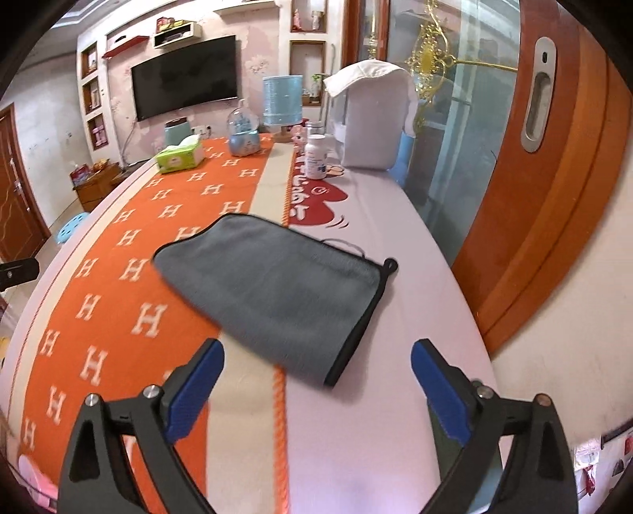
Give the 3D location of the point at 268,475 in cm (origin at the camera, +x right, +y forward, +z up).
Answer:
(-4.3, 15.2, -17.8)

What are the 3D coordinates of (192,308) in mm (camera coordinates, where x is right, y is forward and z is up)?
(-157, 273, -47)

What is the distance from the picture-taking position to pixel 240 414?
0.629 feet

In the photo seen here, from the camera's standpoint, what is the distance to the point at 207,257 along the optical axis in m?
0.314

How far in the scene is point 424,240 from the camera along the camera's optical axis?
391 millimetres

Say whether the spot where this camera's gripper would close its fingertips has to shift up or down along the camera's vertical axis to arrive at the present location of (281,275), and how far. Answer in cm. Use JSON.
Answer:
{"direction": "up", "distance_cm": 3.1}

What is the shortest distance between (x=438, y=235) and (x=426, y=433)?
50.0 centimetres

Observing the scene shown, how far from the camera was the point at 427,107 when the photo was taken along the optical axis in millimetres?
413

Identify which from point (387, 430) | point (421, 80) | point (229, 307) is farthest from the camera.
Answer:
point (421, 80)

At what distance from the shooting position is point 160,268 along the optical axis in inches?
11.20

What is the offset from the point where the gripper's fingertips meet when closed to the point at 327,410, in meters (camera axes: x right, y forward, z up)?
(0.008, 0.072, -0.094)

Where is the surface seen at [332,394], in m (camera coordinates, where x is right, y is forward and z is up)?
(0.014, 0.213, -0.119)

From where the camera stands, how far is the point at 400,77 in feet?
1.275

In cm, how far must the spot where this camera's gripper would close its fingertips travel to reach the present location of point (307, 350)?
9.8

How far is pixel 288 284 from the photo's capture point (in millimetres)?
294

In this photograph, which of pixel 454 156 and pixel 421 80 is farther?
pixel 454 156

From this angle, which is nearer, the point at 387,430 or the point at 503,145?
the point at 387,430

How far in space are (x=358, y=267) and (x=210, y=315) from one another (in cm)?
19.9

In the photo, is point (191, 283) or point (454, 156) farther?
point (454, 156)

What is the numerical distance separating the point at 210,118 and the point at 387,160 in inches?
80.62

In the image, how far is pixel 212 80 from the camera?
4.828 feet

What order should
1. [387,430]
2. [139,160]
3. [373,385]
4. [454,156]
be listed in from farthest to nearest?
[139,160] → [454,156] → [373,385] → [387,430]

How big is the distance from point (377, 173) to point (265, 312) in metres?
0.501

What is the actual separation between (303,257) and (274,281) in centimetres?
5.8

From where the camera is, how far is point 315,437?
0.182m

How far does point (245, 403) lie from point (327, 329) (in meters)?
0.113

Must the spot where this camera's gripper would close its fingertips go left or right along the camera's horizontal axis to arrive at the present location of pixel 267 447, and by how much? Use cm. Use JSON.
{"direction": "left", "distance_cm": 4.6}
